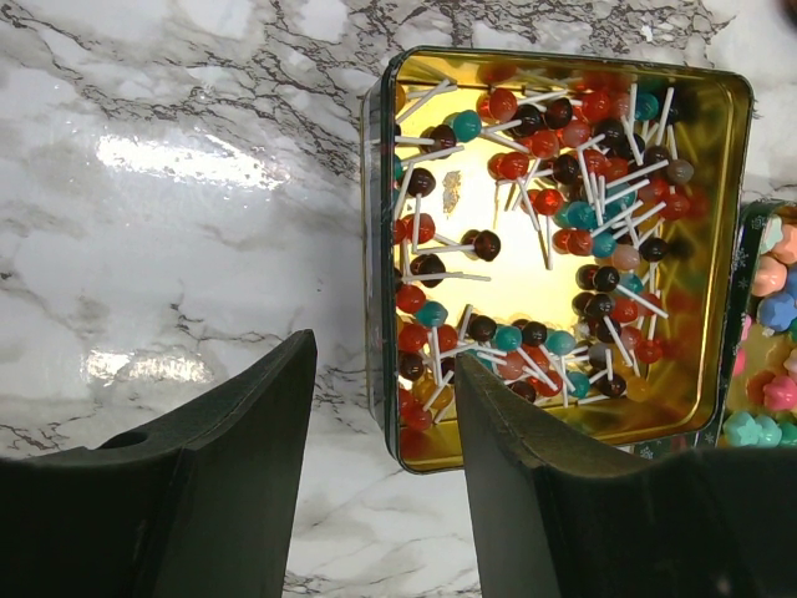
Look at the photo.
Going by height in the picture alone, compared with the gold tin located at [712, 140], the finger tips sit lower.
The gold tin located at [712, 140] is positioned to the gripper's right.
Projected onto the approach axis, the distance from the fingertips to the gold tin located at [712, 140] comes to 13.1 centimeters.
